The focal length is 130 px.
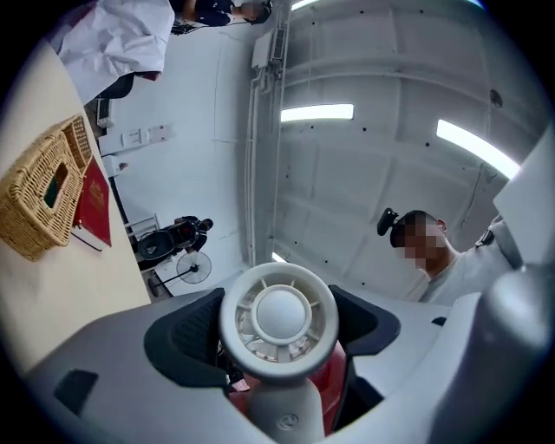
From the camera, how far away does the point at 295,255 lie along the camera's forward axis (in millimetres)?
4160

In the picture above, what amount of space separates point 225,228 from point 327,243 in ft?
9.141

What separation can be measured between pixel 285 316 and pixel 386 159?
2740 millimetres

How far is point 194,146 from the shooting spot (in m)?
2.143

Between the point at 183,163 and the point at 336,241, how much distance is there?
12.335 feet

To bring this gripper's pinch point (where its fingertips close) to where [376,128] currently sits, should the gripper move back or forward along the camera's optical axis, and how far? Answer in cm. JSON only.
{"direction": "forward", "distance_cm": 148.1}

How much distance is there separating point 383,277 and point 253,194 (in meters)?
3.567

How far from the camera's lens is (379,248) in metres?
2.264

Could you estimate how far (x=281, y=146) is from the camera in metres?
3.097

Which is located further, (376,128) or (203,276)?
(203,276)

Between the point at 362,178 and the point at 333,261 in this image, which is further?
the point at 333,261

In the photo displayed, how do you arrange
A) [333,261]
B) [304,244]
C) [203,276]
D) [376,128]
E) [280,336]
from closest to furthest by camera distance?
[280,336]
[376,128]
[203,276]
[333,261]
[304,244]

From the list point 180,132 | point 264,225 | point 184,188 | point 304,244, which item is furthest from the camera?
point 264,225

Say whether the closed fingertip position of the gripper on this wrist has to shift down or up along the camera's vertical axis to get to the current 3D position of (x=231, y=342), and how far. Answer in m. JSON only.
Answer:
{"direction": "down", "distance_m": 0.020}

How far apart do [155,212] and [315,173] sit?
11.500ft

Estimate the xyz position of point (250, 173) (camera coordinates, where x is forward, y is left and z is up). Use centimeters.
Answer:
(285.3, 60.7, 116.1)

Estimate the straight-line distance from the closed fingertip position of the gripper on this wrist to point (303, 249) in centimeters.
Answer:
387.0

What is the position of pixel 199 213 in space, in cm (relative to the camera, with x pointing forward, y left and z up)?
(285.5, 183.2, 25.4)

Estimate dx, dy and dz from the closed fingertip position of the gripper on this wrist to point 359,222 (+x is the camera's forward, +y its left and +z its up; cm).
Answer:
(232.9, -170.2, 9.4)

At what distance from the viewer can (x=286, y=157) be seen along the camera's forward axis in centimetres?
312.9

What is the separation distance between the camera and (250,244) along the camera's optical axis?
156.91 inches

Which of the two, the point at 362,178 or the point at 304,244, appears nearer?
the point at 362,178

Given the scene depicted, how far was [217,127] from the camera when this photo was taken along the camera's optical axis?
2264 mm

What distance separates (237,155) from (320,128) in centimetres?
200.3

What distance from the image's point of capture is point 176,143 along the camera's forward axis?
1.864 m

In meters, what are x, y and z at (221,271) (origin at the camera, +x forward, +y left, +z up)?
(3.946, 1.797, -1.554)

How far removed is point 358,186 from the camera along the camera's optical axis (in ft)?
7.308
